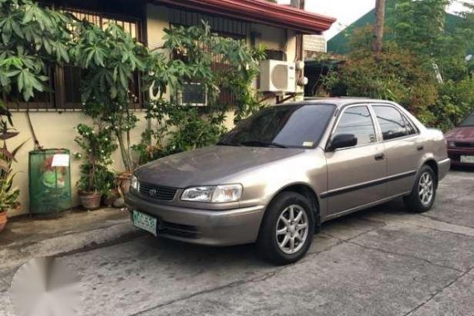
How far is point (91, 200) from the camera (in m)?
5.957
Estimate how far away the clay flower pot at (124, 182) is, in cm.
621.5
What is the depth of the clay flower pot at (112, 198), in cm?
615.6
